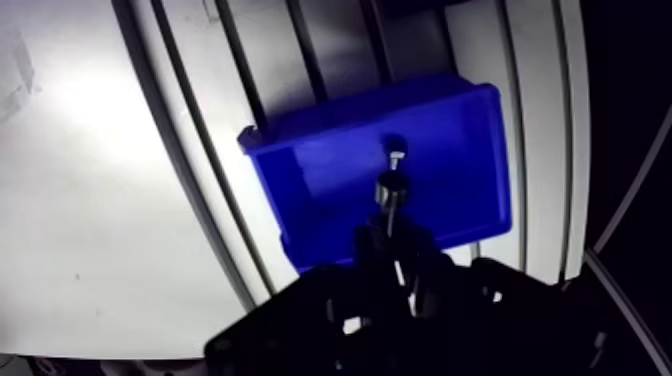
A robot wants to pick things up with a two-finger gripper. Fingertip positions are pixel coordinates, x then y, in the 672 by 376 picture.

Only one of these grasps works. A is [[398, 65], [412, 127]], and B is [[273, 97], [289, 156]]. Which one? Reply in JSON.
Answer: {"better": "A", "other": "off_balance"}

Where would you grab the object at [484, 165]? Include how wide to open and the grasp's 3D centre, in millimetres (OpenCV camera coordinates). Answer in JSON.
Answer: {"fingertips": [[354, 89], [365, 129]], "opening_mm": 27, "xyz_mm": [24, -52, 238]}

